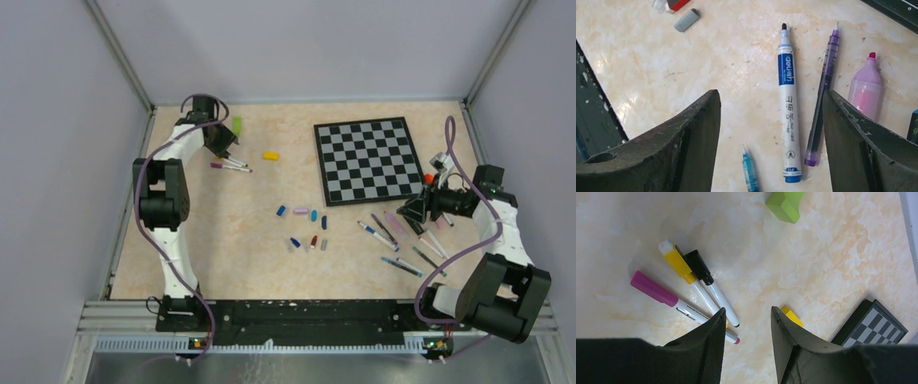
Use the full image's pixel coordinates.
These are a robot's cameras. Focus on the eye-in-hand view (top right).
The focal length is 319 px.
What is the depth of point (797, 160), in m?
0.260
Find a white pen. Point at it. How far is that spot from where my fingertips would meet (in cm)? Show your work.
Where the fingertips would meet: at (771, 97), depth ≈ 14.9 cm
White pen: at (785, 97), depth ≈ 27.3 cm
Forward = object depth - fingertip depth = 27.3 - 14.9 = 12.4 cm
Right of the fingertips ≈ 0.9 cm
Down from the fingertips ≈ 1.6 cm
Distance = sqrt(forward^2 + right^2 + down^2) = sqrt(12.4^2 + 0.9^2 + 1.6^2) = 12.5 cm
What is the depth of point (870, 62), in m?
0.251
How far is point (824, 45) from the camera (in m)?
0.282
